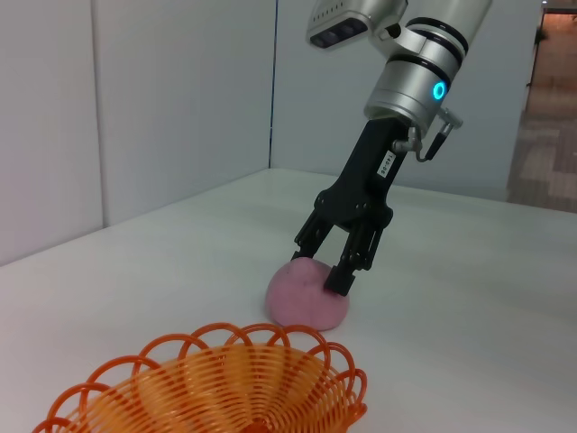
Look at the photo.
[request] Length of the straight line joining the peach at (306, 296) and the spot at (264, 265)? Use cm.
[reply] roughly 13.4 cm
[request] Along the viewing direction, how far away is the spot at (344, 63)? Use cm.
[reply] roughly 83.9 cm
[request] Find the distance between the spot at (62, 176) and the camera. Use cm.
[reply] roughly 54.3 cm
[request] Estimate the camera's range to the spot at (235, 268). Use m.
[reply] roughly 0.519 m
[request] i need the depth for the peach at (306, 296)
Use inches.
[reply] roughly 15.7 in
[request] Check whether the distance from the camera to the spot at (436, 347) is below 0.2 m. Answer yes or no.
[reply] no
